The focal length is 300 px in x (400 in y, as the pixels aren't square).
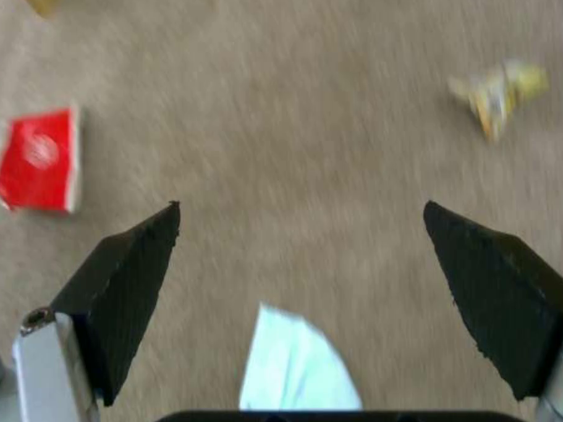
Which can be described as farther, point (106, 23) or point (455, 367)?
point (106, 23)

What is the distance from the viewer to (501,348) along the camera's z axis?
8.5 cm

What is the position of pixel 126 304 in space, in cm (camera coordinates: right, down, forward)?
(-4.7, 2.1, 9.1)

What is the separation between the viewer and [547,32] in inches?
15.39

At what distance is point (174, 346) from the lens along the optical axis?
0.34m

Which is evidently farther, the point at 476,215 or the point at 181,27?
the point at 181,27

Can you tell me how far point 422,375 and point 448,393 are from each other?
2.6 cm

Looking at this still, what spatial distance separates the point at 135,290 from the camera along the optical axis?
0.10 metres

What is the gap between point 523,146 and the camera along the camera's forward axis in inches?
13.89

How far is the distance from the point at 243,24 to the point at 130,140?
212 mm

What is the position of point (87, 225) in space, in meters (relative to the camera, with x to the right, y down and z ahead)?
(-0.257, 0.014, 0.393)

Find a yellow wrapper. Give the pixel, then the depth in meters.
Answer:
[499, 97], 0.367 meters

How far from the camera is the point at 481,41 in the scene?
1.311 ft

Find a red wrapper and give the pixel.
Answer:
(37, 159)

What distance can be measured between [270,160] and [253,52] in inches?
5.48

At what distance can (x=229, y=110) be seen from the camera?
0.42 m

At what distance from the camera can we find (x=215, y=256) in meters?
0.36

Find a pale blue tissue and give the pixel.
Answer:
(297, 363)

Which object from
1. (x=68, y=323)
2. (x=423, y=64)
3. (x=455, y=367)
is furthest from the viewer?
(x=423, y=64)

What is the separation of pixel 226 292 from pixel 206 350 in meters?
0.05
